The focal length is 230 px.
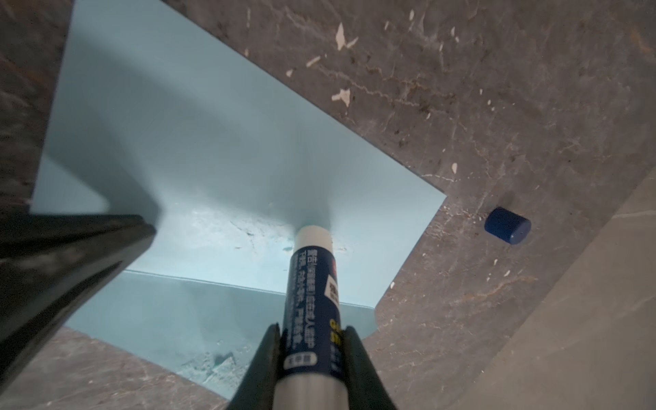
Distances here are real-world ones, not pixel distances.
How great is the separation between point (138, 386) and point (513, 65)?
319mm

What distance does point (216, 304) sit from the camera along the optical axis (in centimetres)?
14.3

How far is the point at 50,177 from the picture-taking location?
0.091m

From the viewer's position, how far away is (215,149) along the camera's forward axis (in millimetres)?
109

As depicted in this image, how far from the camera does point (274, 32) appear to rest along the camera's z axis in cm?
10.0

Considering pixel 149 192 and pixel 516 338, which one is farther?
pixel 516 338

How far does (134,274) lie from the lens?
0.117 m

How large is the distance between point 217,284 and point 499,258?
0.301 m

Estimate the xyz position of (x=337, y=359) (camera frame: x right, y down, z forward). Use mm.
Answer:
(8, 49, 78)

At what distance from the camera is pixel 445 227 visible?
7.98 inches

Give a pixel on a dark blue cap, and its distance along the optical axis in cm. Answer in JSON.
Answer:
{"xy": [507, 226], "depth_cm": 20.8}

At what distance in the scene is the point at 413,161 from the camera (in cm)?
15.9

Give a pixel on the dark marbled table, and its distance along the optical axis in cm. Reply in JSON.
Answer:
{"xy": [497, 89], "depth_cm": 16.2}

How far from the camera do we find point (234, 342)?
0.160 m

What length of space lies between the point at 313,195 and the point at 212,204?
56 mm

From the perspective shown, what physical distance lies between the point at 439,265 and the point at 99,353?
261mm

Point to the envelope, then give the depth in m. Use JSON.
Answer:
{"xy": [213, 142], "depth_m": 0.107}

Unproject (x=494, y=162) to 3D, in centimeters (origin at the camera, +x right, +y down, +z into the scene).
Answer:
(15.2, -3.4, 19.3)

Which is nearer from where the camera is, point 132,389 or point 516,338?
point 132,389

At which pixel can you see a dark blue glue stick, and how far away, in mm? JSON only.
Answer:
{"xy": [312, 284], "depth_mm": 101}

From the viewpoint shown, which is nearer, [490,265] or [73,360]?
[73,360]
